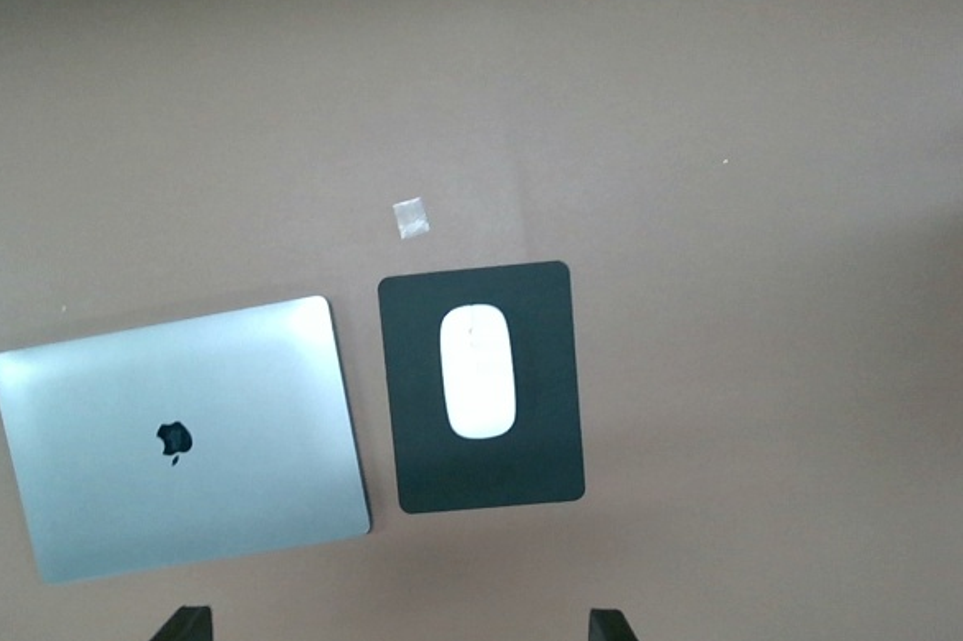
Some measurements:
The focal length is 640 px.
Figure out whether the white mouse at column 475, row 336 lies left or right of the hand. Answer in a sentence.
To line up with the white mouse at column 475, row 336, the gripper must shift right.
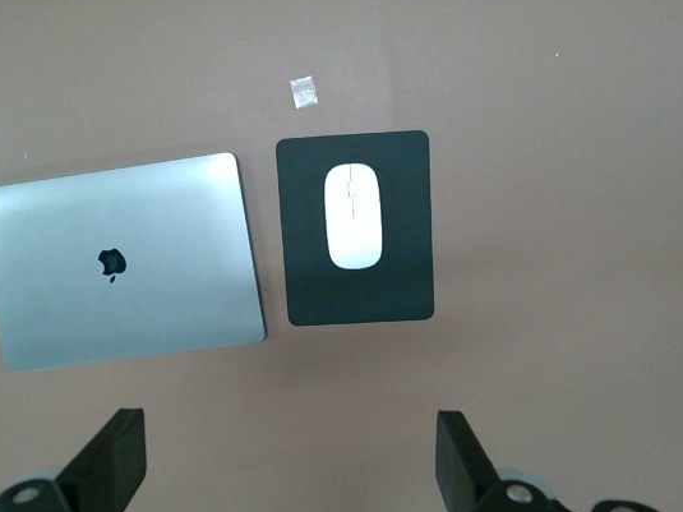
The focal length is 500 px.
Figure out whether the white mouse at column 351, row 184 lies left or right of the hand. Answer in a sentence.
To line up with the white mouse at column 351, row 184, the gripper must shift right.
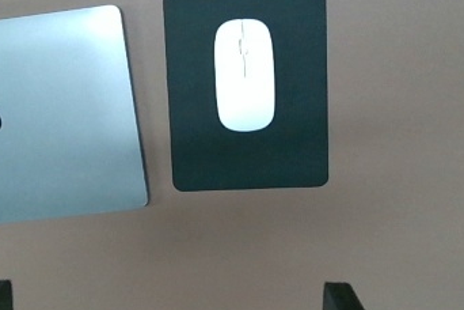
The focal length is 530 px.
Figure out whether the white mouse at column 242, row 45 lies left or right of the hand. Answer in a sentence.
To line up with the white mouse at column 242, row 45, the gripper must shift right.
